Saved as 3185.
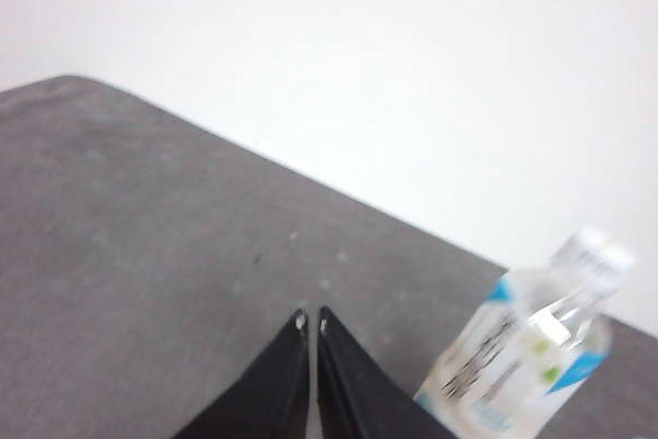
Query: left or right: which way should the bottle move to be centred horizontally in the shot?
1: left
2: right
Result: 1
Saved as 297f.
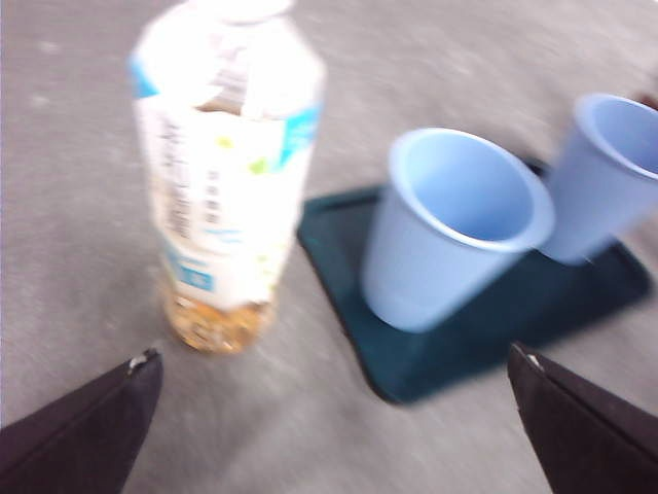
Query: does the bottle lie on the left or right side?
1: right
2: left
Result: 2
